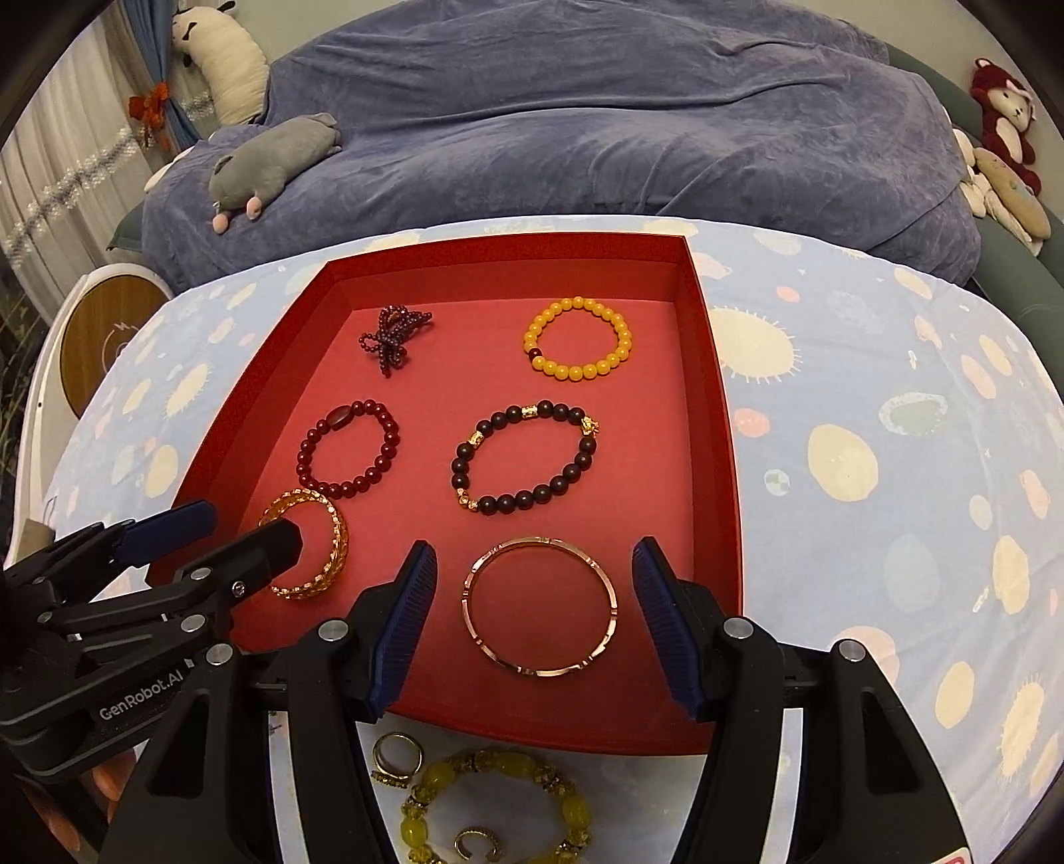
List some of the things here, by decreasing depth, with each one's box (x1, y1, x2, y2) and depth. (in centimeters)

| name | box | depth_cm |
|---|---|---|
| gray plush toy | [208, 113, 341, 235] | 66.5 |
| red cardboard box | [176, 233, 741, 755] | 25.4 |
| dark bead bundle | [359, 305, 432, 378] | 24.9 |
| dark red bead bracelet | [297, 399, 400, 500] | 21.8 |
| yellow bead bracelet | [523, 296, 632, 382] | 21.3 |
| gold bangle | [259, 488, 349, 600] | 16.8 |
| gold ring | [371, 732, 424, 788] | 11.8 |

